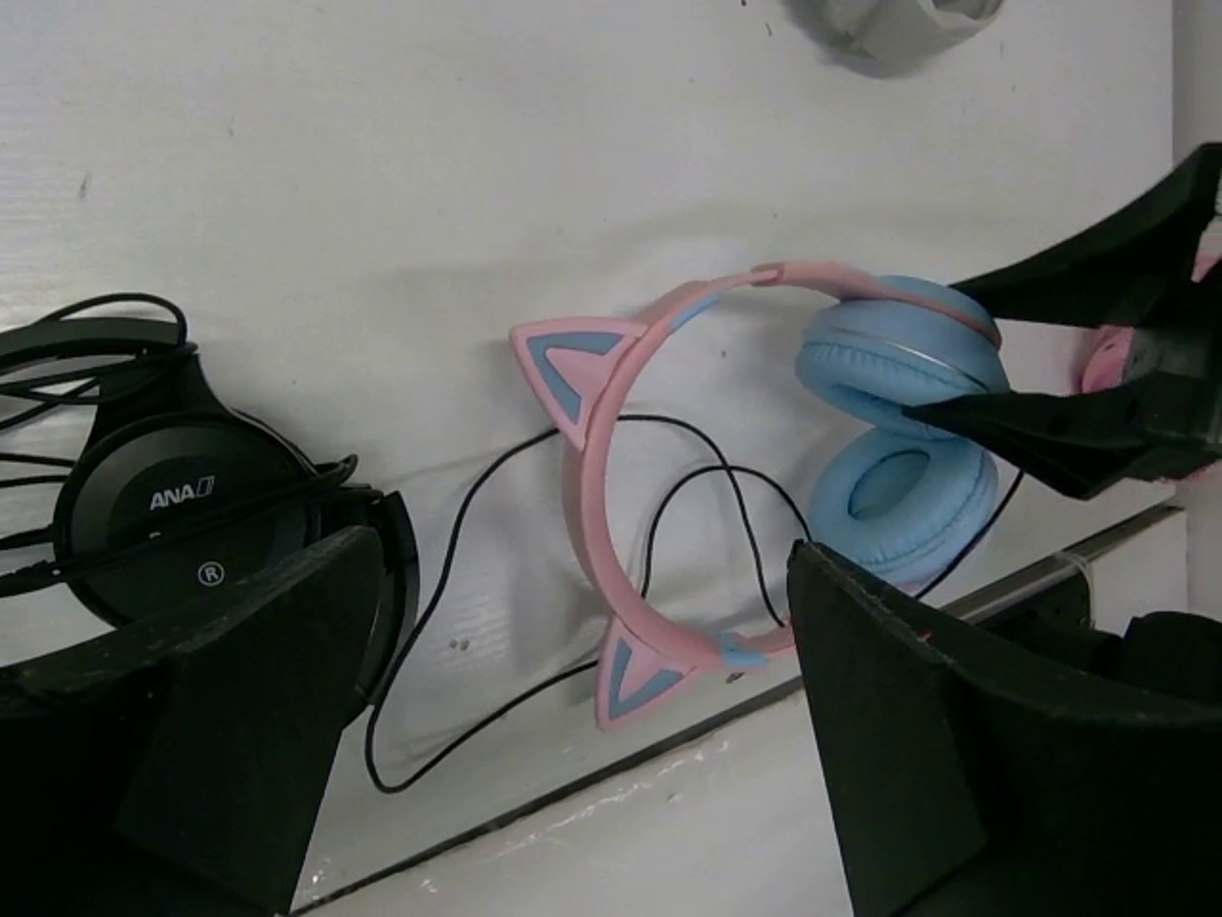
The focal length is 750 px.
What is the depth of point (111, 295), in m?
0.244
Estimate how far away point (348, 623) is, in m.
0.133
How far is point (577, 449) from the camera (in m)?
0.269
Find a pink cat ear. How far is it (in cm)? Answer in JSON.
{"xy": [638, 677], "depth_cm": 30.9}
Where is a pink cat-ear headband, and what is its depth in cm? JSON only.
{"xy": [583, 363], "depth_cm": 26.6}
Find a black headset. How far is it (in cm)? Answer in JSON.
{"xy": [184, 495], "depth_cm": 20.5}
